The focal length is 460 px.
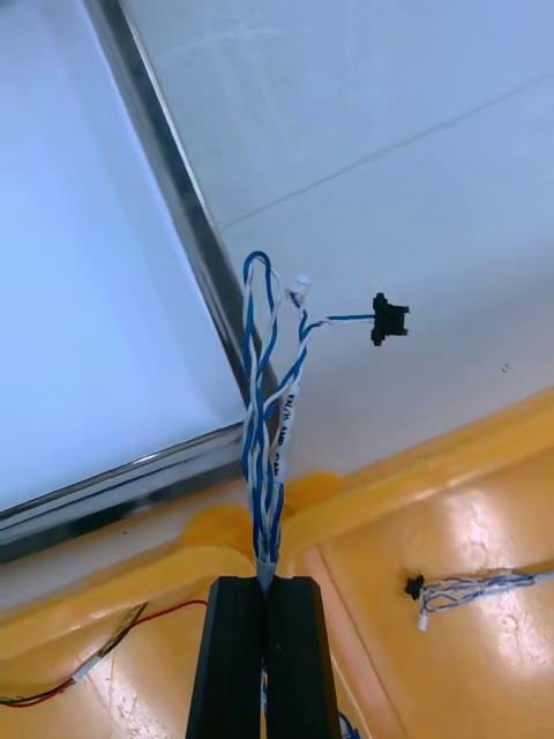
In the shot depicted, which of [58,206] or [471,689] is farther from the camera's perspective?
[471,689]

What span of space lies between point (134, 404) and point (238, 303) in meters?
0.09

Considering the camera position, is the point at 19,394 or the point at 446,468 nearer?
the point at 446,468

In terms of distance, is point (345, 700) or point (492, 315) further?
point (345, 700)

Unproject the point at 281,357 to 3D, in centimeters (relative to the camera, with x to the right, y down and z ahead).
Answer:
(0.8, -0.7, 26.6)

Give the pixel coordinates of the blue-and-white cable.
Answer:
(269, 416)

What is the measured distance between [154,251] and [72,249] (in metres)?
0.05

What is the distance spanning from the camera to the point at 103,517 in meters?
0.25

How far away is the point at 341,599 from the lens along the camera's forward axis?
28.0 cm

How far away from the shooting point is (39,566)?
28.8 cm

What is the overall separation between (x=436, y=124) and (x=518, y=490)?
0.704 ft

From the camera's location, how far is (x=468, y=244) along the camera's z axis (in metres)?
0.25

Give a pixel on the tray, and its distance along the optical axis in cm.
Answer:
(172, 186), 23.3 cm

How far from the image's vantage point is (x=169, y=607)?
0.936ft

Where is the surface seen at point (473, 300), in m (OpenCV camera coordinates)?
(0.118, -0.039, 0.258)

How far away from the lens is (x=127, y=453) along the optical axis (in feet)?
0.90

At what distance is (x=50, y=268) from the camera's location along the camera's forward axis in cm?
26.2

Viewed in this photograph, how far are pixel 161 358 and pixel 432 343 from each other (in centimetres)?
15.8

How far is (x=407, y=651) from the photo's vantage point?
0.28 m
